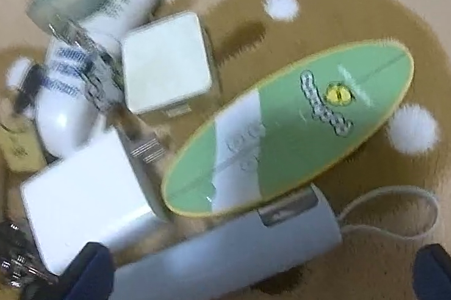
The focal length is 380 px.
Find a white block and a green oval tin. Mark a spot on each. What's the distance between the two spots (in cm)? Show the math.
White block: at (88, 200), depth ≈ 15.7 cm
Green oval tin: at (296, 127), depth ≈ 18.0 cm
Offset across the image ≈ 10.1 cm
Depth offset = 18.0 − 15.7 = 2.3 cm
Straight-line distance = √(offset across the image² + depth offset²) = √(10.1² + 2.3²) = 10.4 cm
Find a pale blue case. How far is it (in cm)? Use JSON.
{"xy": [223, 261], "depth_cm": 14.3}
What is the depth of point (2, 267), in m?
0.16
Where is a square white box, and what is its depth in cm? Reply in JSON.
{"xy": [168, 69], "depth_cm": 18.2}
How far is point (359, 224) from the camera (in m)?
0.17
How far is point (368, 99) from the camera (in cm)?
18.2
